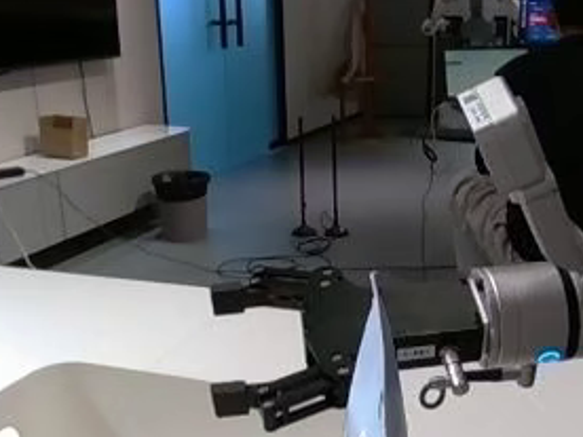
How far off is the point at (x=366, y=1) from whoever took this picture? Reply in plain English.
The distance from the camera to the point at (x=366, y=1) is 5.973 meters.
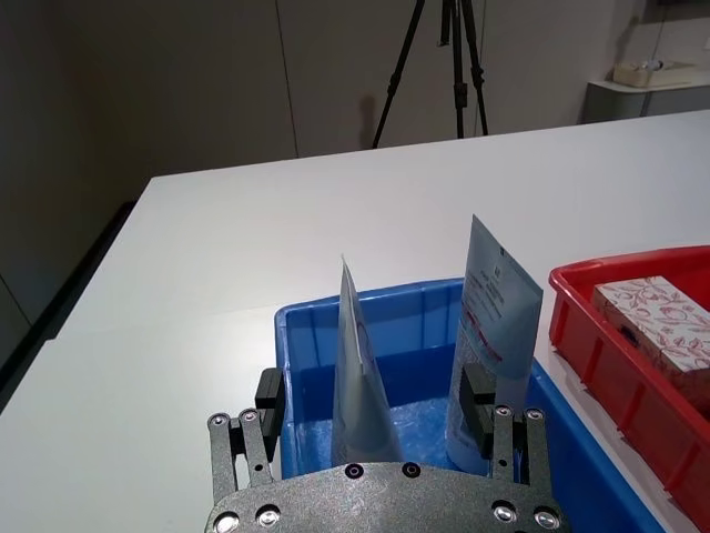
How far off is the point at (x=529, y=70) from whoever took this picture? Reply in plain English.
The distance from the camera to the point at (x=529, y=70) is 1.687 meters.
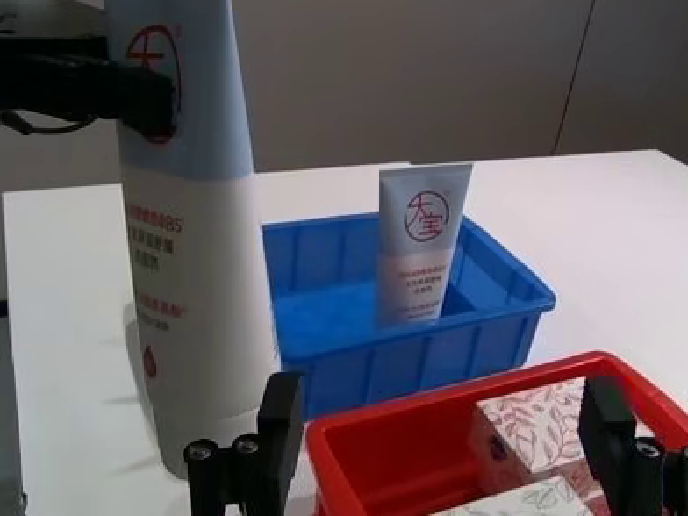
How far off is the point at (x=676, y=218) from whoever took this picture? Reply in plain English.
The distance from the camera to the point at (x=676, y=218) is 0.866 meters.
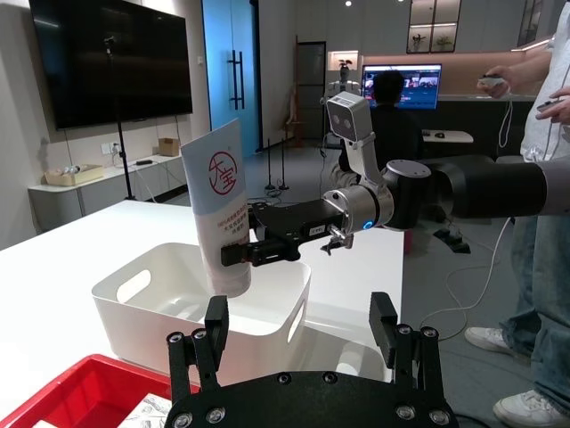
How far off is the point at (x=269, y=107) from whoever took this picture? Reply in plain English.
The distance from the camera to the point at (x=269, y=107) is 5.255 meters.
